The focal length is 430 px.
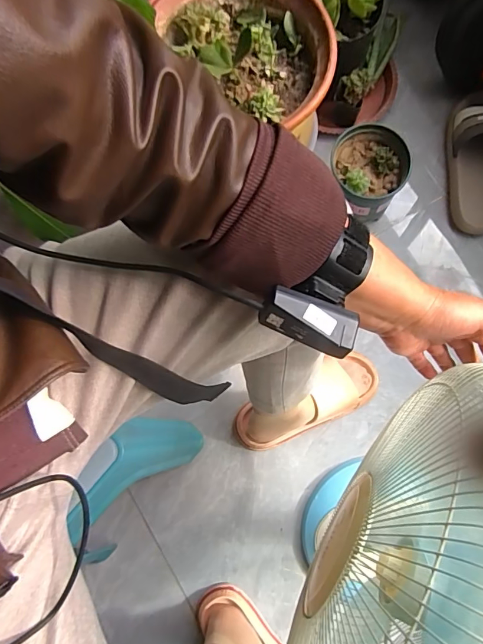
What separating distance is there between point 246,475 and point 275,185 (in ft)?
1.975

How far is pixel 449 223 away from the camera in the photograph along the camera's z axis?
32.09 inches

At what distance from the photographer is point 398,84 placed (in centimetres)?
90.6

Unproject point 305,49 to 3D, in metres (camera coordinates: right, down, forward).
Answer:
(0.107, -0.389, 0.676)

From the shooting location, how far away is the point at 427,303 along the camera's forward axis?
0.335 meters

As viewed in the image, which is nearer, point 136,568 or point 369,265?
point 369,265

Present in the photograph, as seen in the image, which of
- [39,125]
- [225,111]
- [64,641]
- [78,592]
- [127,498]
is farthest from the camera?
[127,498]

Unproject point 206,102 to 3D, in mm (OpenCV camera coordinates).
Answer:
(-15, -118, 262)

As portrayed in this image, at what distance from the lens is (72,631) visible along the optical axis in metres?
0.375

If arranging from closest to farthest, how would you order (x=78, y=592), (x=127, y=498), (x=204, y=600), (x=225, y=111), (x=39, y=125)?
1. (x=39, y=125)
2. (x=225, y=111)
3. (x=78, y=592)
4. (x=204, y=600)
5. (x=127, y=498)

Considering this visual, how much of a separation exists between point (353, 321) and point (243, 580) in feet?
1.998

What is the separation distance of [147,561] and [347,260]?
675mm

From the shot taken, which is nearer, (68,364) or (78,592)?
(68,364)

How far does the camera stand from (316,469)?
2.393ft

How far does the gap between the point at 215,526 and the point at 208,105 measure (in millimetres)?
679

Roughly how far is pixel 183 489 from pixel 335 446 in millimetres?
284

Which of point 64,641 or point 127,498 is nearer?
point 64,641

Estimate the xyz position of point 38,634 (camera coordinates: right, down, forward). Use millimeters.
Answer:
(-165, 266, 356)

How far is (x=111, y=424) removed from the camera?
42.1 cm

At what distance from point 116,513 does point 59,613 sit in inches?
15.79

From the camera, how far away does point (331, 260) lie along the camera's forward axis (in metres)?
0.301

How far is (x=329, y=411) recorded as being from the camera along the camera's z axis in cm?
70.6

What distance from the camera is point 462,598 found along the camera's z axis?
29.9 centimetres
